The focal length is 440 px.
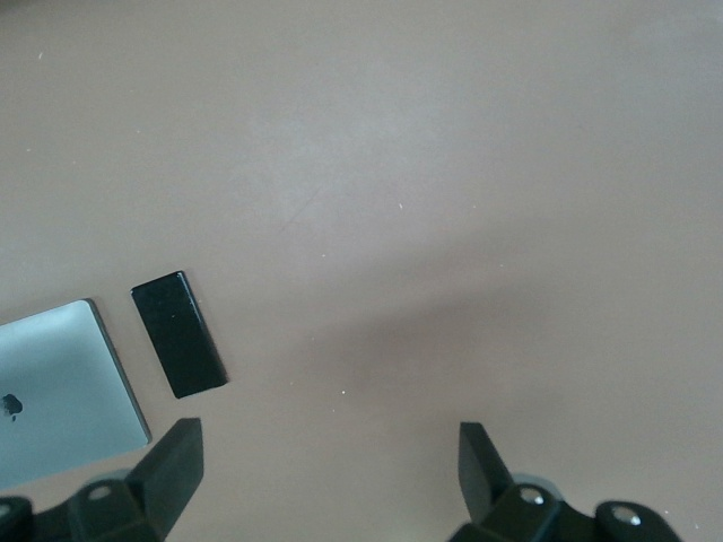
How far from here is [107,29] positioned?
1.687 feet

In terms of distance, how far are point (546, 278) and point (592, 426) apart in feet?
0.696

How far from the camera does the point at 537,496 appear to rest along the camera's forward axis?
103 millimetres

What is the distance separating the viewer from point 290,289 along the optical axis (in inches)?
21.90

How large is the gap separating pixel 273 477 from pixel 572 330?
0.443m

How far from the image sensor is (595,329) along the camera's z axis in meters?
0.555

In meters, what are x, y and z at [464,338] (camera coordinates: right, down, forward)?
(0.129, 0.084, 0.560)

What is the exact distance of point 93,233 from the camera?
21.71 inches

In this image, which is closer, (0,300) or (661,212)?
(661,212)

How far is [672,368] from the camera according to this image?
56.0cm

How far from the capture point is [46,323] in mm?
562

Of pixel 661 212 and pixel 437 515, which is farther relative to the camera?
pixel 437 515

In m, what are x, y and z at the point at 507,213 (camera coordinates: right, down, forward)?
(0.176, -0.072, 0.536)

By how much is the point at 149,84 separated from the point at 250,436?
0.466 meters

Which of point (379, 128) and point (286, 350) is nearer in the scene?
point (379, 128)

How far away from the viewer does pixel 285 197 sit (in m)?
0.539

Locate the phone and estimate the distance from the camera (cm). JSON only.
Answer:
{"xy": [180, 333], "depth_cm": 56.4}

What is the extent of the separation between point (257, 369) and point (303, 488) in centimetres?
18.1
